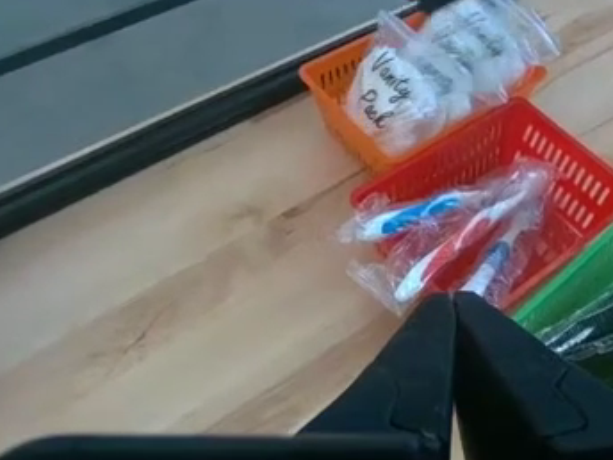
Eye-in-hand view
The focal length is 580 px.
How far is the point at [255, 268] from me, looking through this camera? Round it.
16 inches
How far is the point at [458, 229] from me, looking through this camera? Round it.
13 inches
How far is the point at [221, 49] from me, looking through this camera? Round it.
77 inches
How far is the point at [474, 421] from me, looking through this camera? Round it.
3 inches
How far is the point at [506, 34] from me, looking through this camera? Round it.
16 inches
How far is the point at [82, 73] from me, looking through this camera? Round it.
76 inches
